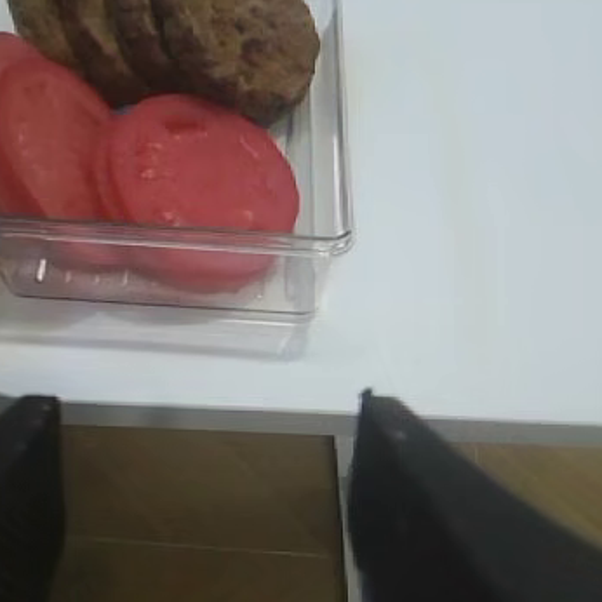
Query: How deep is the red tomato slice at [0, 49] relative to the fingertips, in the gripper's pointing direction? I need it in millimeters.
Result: 222 mm
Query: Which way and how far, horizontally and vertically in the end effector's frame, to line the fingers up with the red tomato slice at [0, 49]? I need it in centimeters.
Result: left: 7.6 cm, then up: 3.2 cm
